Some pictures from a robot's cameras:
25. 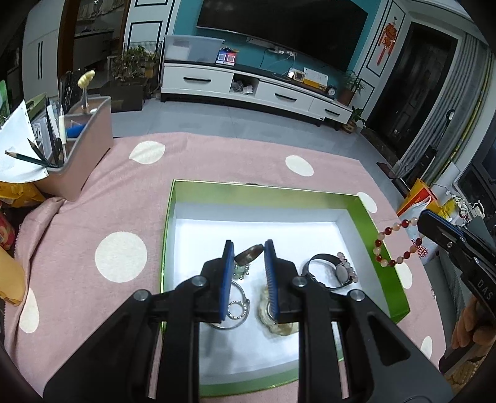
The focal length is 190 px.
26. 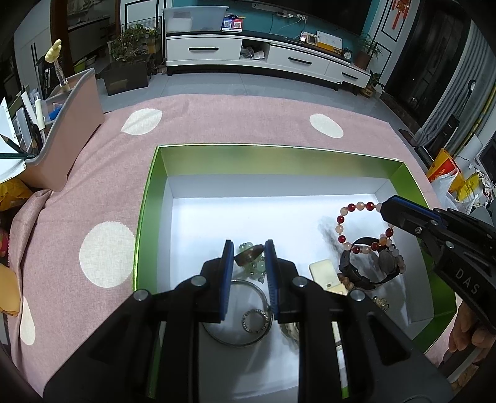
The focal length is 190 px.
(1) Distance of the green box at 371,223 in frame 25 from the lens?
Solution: 0.24 m
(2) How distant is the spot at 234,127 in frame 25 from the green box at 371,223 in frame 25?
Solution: 1.33 m
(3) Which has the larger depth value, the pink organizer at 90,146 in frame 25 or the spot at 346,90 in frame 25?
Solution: the spot at 346,90 in frame 25
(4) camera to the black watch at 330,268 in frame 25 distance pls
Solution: 0.25 m
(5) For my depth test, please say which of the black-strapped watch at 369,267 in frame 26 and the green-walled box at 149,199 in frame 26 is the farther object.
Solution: the black-strapped watch
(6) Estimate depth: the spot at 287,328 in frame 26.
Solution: 0.13 m
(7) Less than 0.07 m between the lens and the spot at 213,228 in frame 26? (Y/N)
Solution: N
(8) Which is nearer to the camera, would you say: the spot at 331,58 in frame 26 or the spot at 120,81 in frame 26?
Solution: the spot at 120,81 in frame 26
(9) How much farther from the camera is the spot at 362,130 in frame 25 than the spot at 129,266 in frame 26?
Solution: 2.26 m
